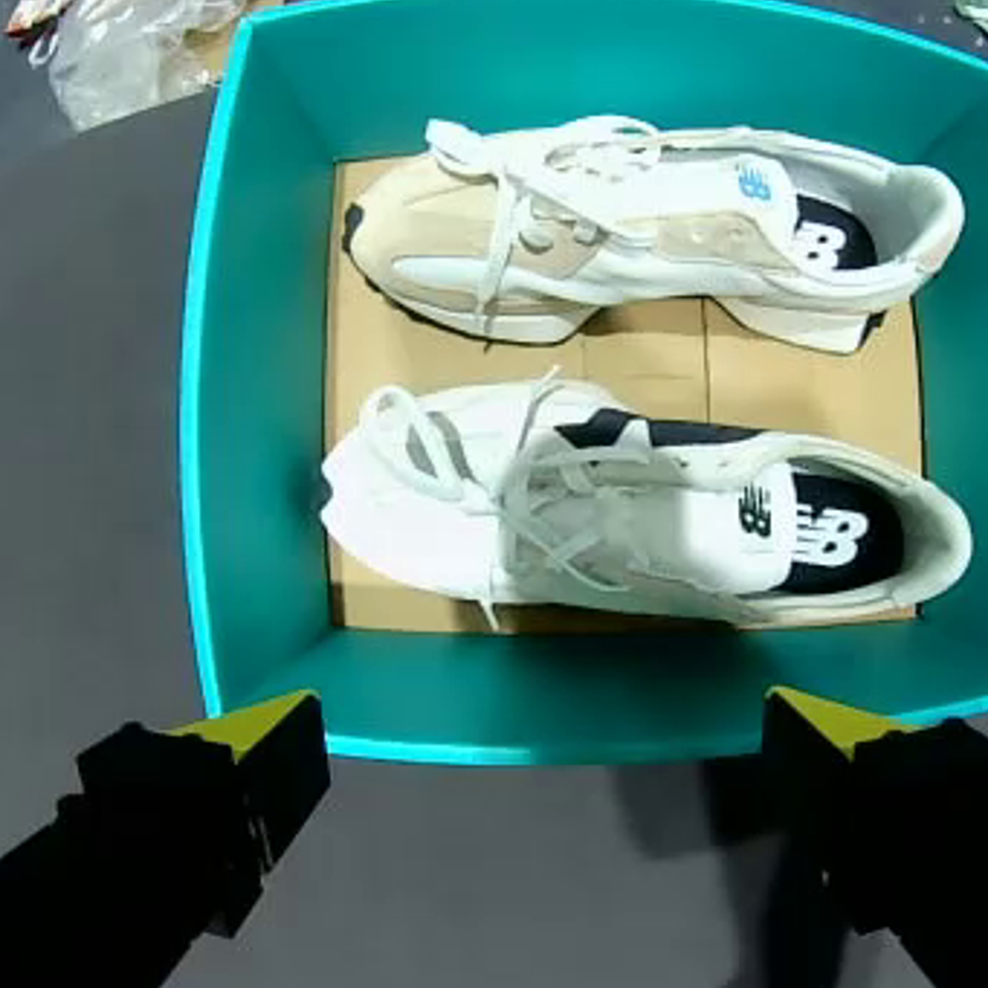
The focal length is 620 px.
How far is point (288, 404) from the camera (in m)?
0.270
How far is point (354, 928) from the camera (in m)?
0.339
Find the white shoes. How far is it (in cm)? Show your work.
Position in the image: (647, 508)
Edge pixels: (643, 617), (652, 417)
Span in the image = √((652 - 643)² + (617 - 417)²) = 200 px
True span ≈ 8.2 cm
Depth = focal length × true span / span in the image = 620 × 8.2 / 200 = 25.4 cm
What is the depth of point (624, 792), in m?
0.336
